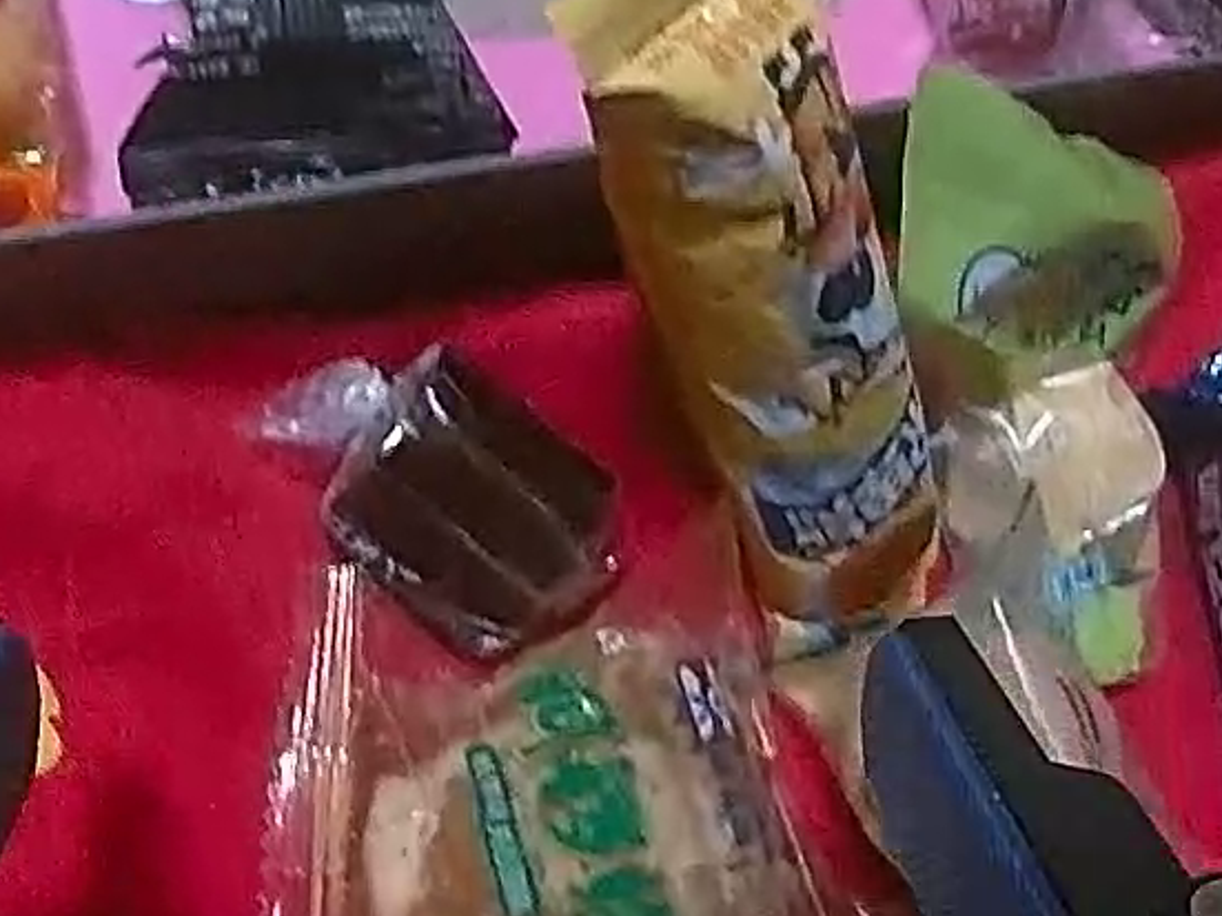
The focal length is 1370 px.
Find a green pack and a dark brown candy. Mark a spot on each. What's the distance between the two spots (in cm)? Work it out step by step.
Green pack: at (1025, 233), depth ≈ 17.0 cm
Dark brown candy: at (482, 500), depth ≈ 15.6 cm
Gap in the image plane ≈ 7.8 cm
Depth gap = 17.0 - 15.6 = 1.4 cm
Straight-line distance = sqrt(gap in the image plane^2 + depth gap^2) = sqrt(7.8^2 + 1.4^2) = 7.9 cm
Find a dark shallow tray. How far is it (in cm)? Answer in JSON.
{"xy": [145, 265], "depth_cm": 15.4}
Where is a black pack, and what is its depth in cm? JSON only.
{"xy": [298, 1], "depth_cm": 17.3}
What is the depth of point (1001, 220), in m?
0.168
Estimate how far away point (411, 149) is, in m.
0.179
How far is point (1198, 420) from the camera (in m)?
0.195
